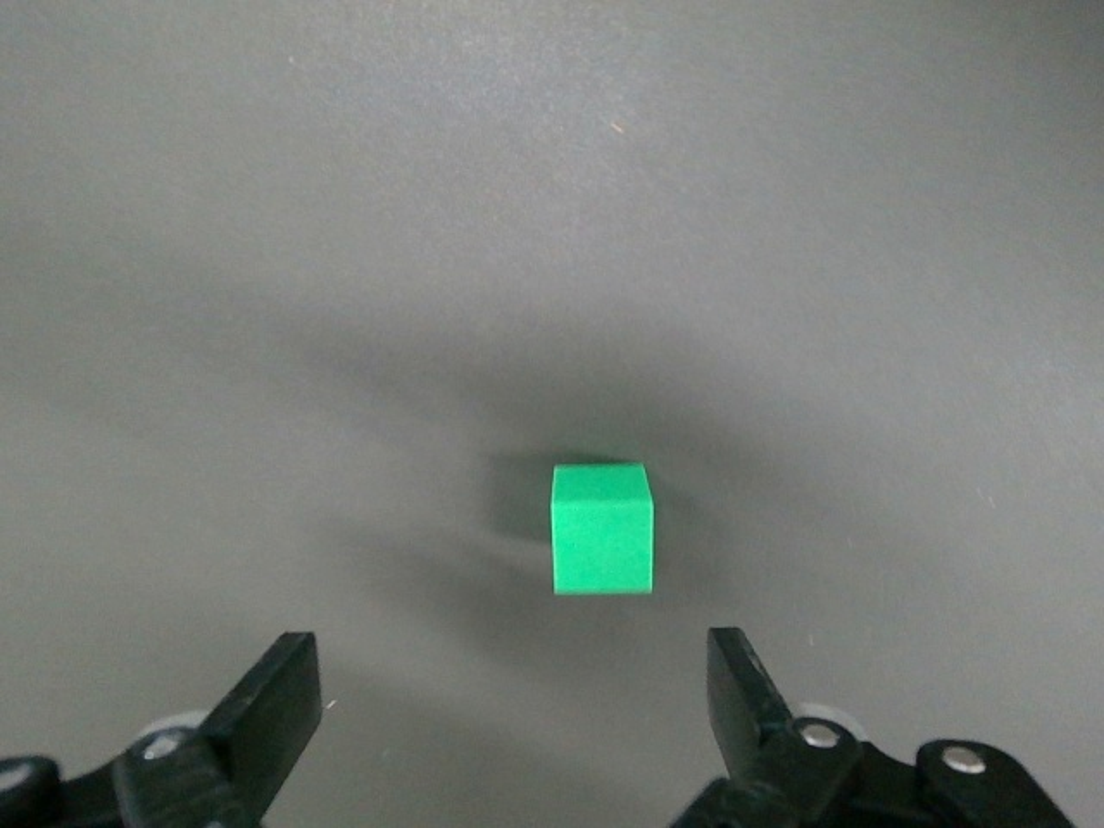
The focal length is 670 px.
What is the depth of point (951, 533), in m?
0.263
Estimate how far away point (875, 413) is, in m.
0.249
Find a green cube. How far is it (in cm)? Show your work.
Location: (604, 521)
Opposite edges: (602, 464), (602, 592)
Size in pixels = 592 - 464 = 128 px
Real size: about 4.7 cm
Depth = focal length * real size / size in pixels = 670 * 4.7 / 128 = 24.6 cm
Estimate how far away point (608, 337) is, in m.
0.243
